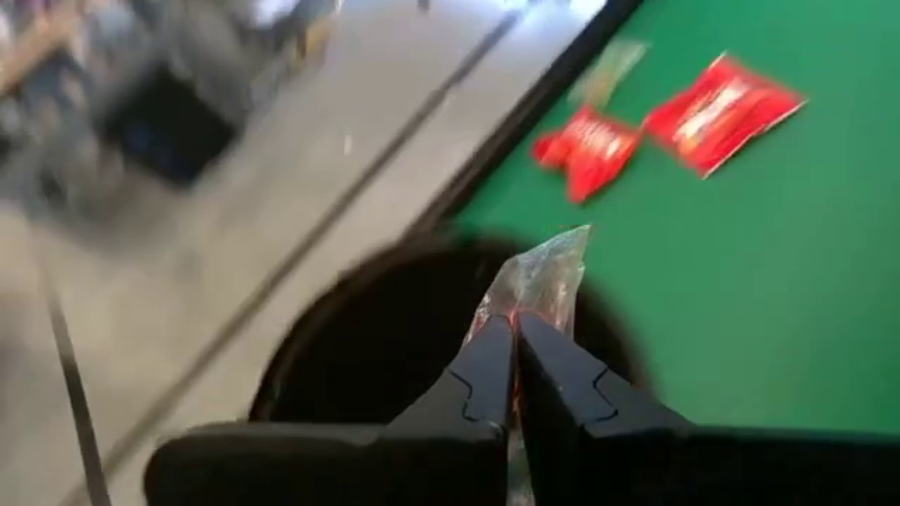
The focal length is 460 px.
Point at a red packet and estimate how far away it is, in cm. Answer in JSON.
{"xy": [736, 103], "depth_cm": 33.6}
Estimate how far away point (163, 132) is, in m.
2.365
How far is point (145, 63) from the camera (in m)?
2.382
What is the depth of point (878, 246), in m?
0.258
